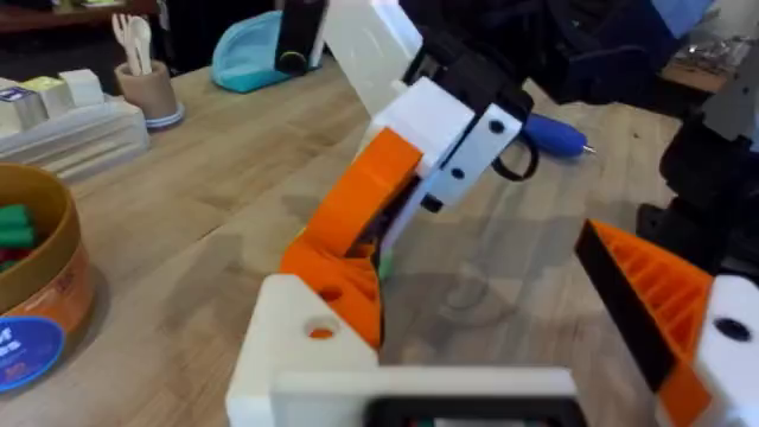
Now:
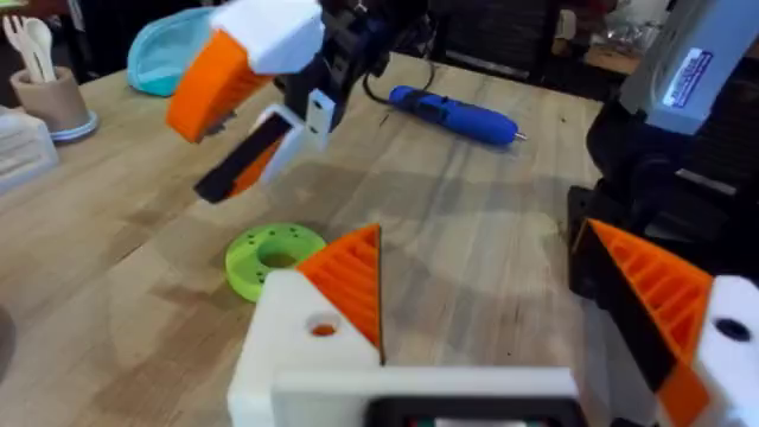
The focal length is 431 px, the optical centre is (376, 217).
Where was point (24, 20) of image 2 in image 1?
[129, 18]
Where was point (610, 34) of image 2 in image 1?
[692, 49]
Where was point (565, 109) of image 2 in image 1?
[638, 125]
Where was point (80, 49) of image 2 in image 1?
[164, 47]
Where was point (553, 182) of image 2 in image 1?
[621, 198]
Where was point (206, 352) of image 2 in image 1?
hidden
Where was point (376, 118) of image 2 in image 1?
hidden
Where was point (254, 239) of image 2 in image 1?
hidden
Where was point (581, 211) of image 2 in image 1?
[652, 231]
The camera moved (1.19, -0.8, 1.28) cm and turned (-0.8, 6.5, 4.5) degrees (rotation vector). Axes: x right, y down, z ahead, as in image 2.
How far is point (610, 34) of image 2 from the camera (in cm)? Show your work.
Same point in image 1: (692, 49)
Lens distortion: small
With the camera's turn undone = (692, 49) rotated by (0.8, -6.5, -4.5) degrees = (611, 33)
Shift in x = 611 - 610 = 1 px, too small to triangulate
Depth: about 137.5 cm
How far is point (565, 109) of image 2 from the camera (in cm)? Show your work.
Same point in image 1: (638, 125)
Lens distortion: small
With the camera's turn undone = (638, 125) rotated by (0.8, -6.5, -4.5) degrees = (568, 107)
Shift in x = 568 - 565 = 3 px, too small to triangulate
Depth: about 79.8 cm
